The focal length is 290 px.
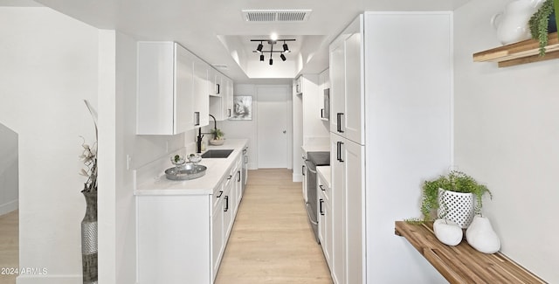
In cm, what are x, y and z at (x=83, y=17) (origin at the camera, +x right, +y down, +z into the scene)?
(-120, -76, 177)

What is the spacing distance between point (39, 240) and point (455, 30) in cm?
365

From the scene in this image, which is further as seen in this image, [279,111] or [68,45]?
[279,111]

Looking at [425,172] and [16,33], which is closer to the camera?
[425,172]

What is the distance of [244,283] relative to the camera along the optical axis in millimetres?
2602

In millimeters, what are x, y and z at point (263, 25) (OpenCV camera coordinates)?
(-112, -804, 1998)

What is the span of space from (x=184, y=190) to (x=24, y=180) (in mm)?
1506

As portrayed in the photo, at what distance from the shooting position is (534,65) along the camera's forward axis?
117 centimetres

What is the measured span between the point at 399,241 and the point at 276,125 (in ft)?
19.3

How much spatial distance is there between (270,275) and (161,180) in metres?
1.36

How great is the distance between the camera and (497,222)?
139cm

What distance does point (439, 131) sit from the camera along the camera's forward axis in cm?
174

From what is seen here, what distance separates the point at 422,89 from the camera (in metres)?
1.73

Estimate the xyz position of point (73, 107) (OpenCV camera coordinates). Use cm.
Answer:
(-183, -31, 257)

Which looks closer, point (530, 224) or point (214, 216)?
point (530, 224)

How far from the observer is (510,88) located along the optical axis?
128 cm

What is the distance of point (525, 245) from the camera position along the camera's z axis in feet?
4.03

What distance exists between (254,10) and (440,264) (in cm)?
164

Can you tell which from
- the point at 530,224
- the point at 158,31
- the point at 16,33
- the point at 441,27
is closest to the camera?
the point at 530,224

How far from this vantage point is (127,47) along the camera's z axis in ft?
7.20

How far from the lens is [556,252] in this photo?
3.60ft

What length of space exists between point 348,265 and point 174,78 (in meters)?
2.03

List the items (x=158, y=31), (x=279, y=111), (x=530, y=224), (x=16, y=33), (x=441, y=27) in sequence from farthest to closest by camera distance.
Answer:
(x=279, y=111) → (x=16, y=33) → (x=158, y=31) → (x=441, y=27) → (x=530, y=224)
